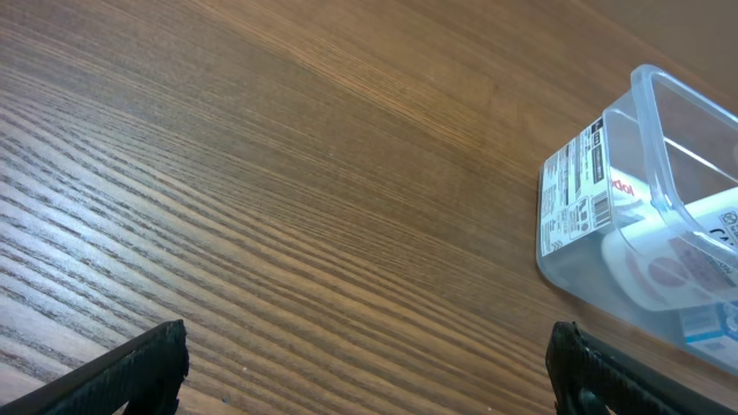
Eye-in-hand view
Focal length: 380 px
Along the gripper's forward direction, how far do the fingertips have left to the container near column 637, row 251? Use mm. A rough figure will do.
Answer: 102 millimetres
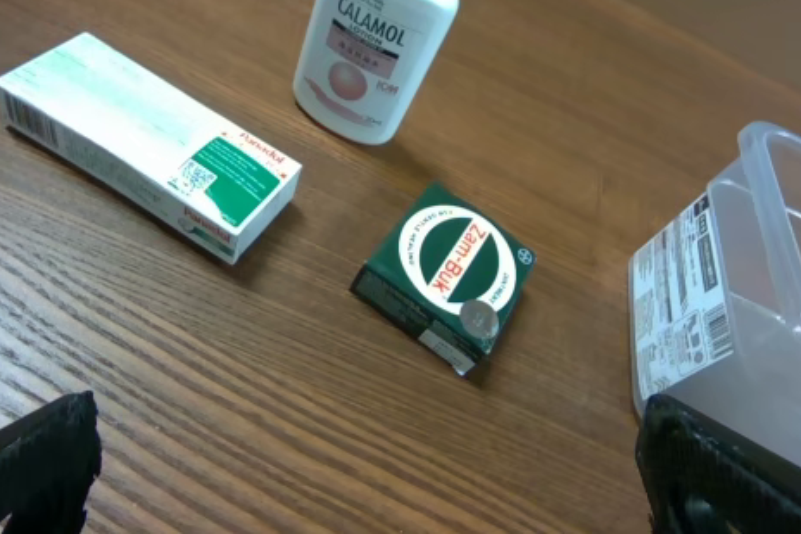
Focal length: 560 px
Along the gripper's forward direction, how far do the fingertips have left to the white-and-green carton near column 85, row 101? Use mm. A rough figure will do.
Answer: 160 millimetres
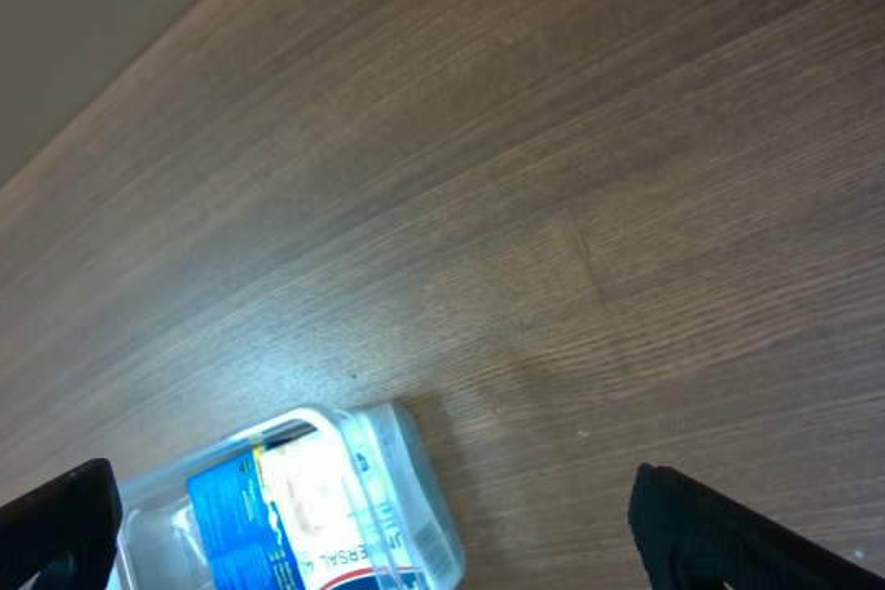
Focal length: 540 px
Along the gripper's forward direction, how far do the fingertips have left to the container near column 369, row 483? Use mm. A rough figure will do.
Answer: 148 millimetres
